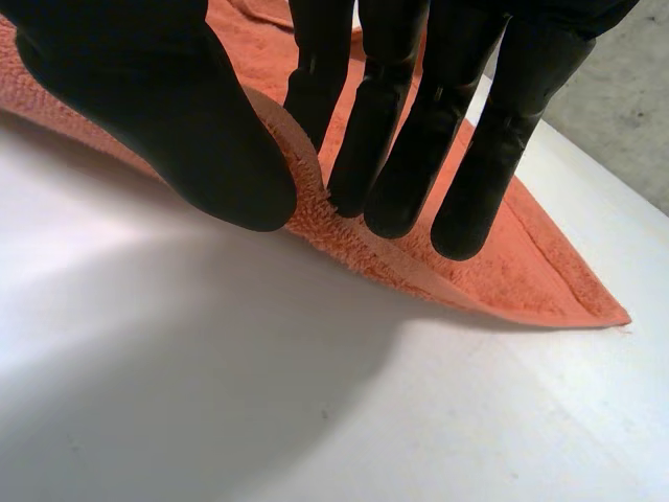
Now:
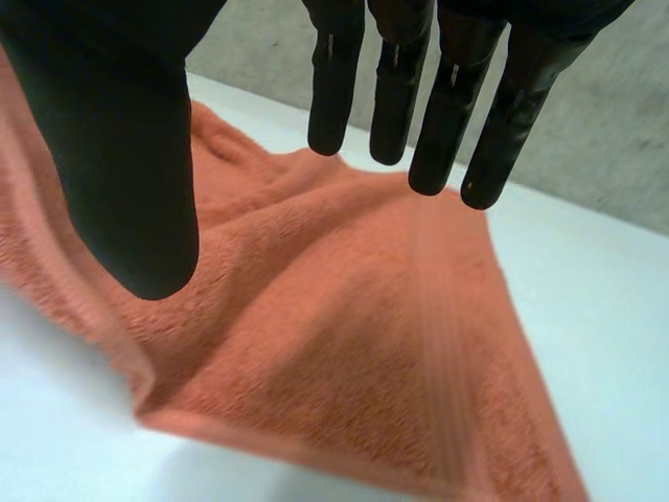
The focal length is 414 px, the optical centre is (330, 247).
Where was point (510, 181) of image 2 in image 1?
[628, 185]
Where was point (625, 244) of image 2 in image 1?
out of view
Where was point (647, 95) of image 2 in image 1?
out of view
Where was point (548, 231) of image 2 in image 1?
[655, 251]
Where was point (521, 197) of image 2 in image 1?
[635, 205]
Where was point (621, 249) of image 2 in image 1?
out of view
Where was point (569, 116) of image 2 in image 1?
out of view
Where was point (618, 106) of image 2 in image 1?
out of view
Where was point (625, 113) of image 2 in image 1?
out of view
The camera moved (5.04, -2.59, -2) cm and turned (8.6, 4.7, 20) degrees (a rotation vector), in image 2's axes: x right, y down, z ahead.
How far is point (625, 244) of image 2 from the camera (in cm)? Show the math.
Match in image 1: out of view, so can't triangulate
Depth ≈ 54.0 cm
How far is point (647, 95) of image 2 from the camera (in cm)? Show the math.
Match in image 1: out of view, so can't triangulate
Depth ≈ 54.1 cm
